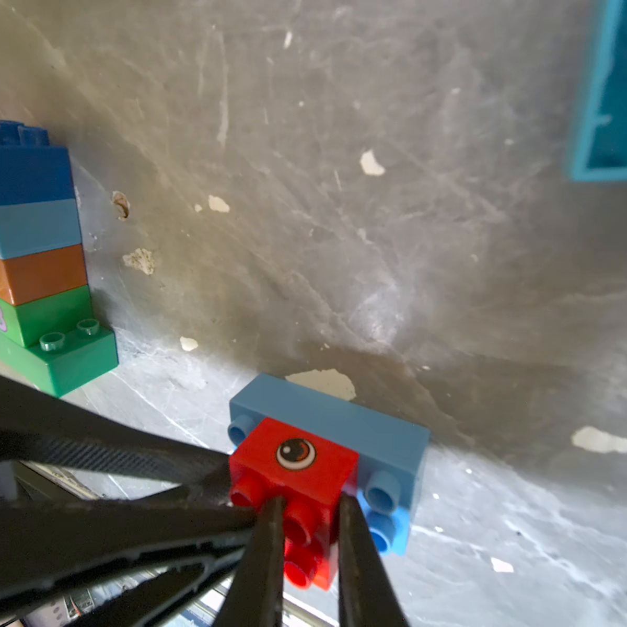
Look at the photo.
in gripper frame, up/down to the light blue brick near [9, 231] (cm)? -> up: 5.7 cm
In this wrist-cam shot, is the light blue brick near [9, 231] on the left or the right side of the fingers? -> left
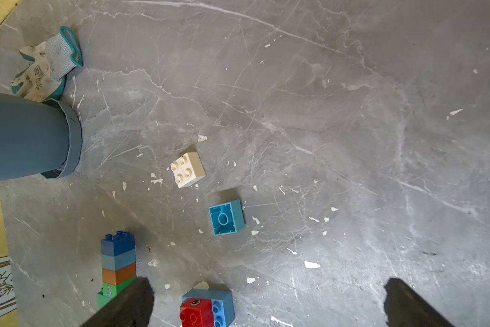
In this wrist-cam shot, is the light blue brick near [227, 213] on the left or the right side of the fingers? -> left
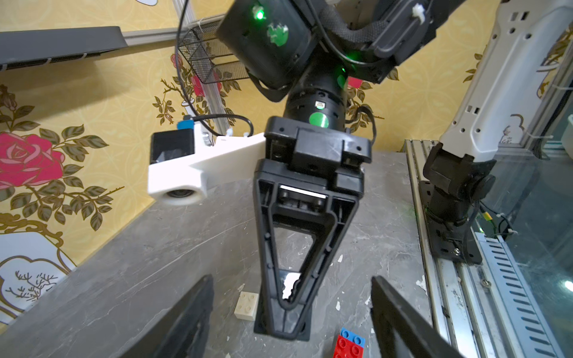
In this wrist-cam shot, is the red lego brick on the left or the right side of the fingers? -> right
